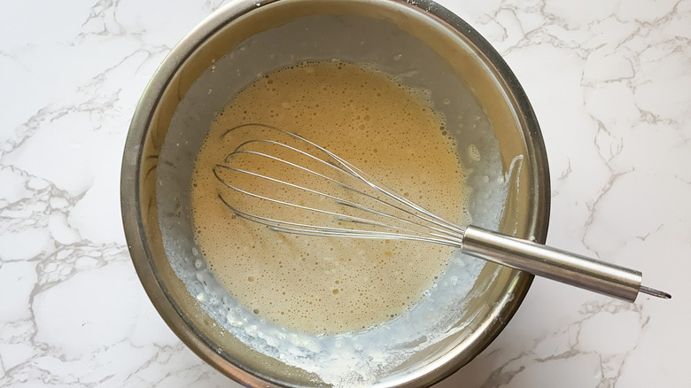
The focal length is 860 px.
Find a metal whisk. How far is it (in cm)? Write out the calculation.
Position in the image: (380, 212)
Endpoints: (217, 166), (671, 297)
Apparent size = sqrt((671 - 217)**2 + (297 - 166)**2) = 473 px
True size ~ 26.5 cm
Distance = focal length * true size / apparent size = 860 * 26.5 / 473 = 48.2 cm
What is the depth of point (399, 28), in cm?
44.2
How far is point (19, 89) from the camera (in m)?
0.48
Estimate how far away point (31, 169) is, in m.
0.47
